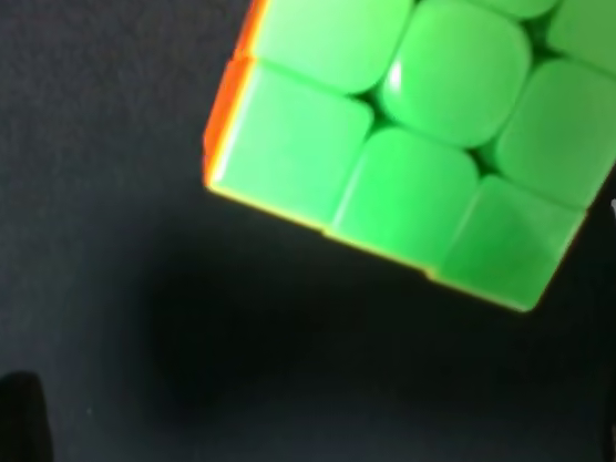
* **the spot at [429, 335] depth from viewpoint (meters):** 0.168
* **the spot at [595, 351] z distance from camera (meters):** 0.175
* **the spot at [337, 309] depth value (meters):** 0.163
